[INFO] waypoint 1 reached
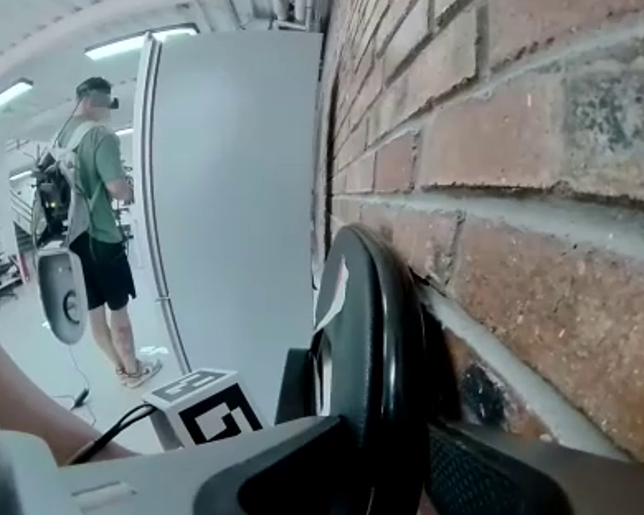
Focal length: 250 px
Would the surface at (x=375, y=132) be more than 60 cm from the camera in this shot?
No.
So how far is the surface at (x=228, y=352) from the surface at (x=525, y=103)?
~99.4 cm
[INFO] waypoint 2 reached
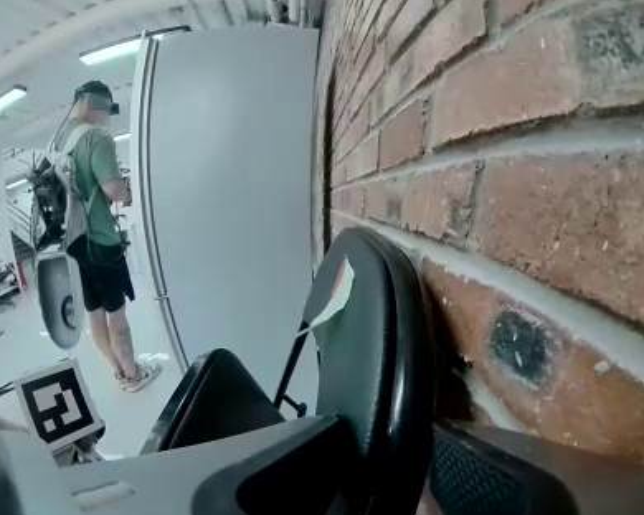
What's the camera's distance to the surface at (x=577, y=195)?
5.3 cm.
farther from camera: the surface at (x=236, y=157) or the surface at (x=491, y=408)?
Probably the surface at (x=236, y=157).
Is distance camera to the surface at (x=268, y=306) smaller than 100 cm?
Yes.
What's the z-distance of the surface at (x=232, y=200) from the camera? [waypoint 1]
The camera is 75.8 cm from the surface at (x=232, y=200).
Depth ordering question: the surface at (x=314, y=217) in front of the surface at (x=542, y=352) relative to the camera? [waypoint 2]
No.
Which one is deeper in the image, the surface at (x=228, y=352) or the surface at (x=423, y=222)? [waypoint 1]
The surface at (x=228, y=352) sits farther back.
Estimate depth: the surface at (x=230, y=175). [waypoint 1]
I'd estimate 74.1 cm.
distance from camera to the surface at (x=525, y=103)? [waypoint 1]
Close to 6.6 cm.
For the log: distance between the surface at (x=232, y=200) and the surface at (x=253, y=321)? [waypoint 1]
That's roughly 39.7 cm.
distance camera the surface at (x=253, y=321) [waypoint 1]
Approximately 85.7 cm.
